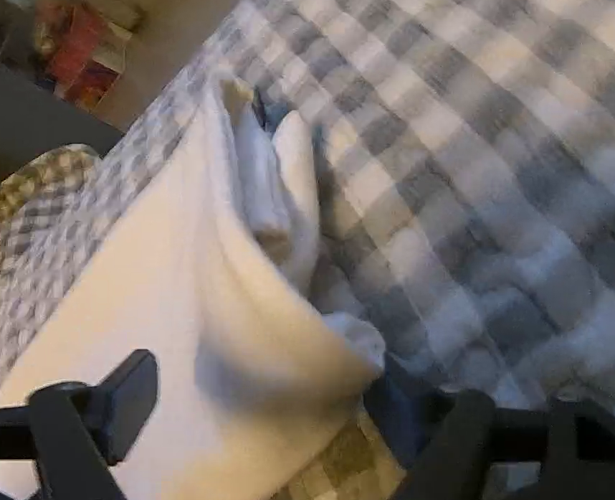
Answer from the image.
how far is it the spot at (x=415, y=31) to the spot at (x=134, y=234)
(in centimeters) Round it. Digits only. 16
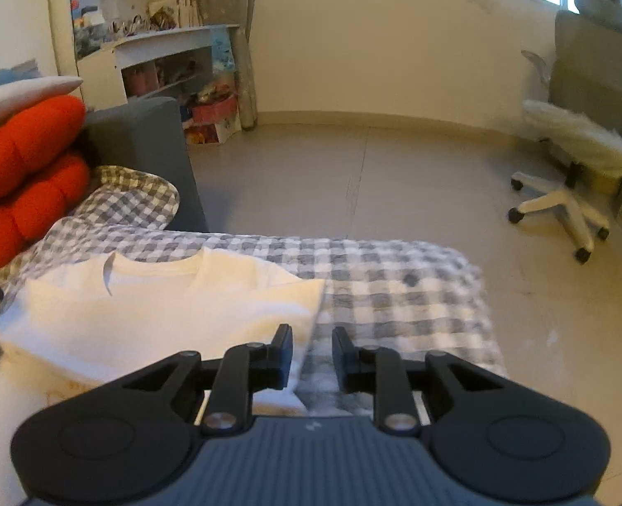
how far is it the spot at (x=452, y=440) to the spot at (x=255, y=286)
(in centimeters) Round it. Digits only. 24
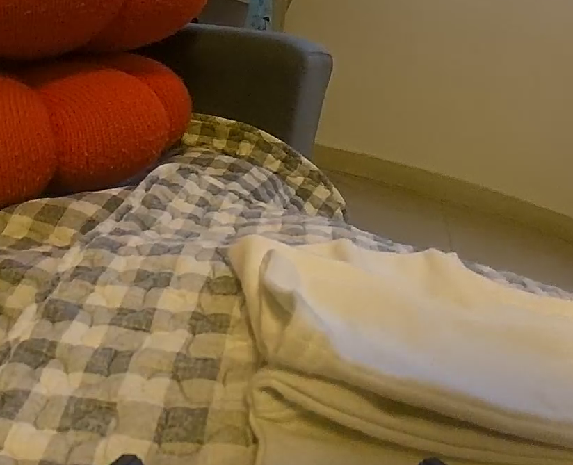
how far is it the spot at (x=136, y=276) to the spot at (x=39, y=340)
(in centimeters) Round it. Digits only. 7
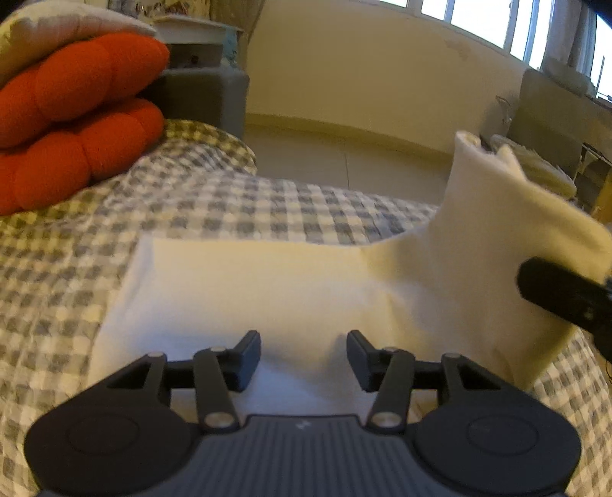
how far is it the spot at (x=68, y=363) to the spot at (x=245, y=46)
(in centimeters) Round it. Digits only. 211
